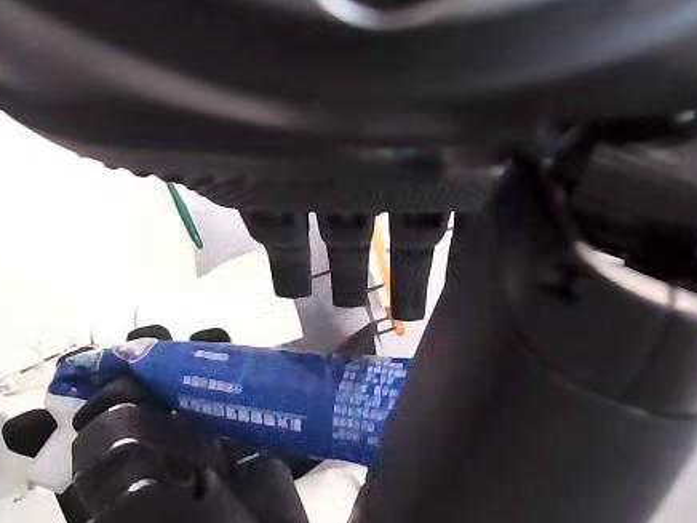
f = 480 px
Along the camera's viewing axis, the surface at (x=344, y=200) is 7.4 cm out.
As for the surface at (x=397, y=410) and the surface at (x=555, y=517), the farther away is the surface at (x=397, y=410).
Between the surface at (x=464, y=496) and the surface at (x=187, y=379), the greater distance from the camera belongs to the surface at (x=187, y=379).
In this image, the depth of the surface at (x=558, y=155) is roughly 5.2 cm.
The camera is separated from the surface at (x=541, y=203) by 5.3 cm.
